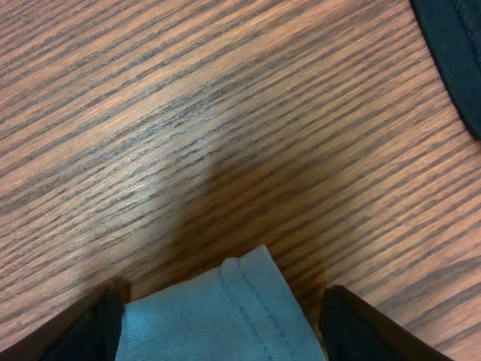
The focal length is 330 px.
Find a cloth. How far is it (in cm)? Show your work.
Pixel: (225, 319)
Opposite edges: (126, 306), (298, 306)
Apparent span = 298 − 126 = 172 px
True span ≈ 5.2 cm
Distance = focal length × true span / apparent span = 330 × 5.2 / 172 = 10.0 cm
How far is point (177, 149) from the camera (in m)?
0.10
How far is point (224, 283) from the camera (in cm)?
9.9
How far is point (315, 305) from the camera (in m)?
0.10
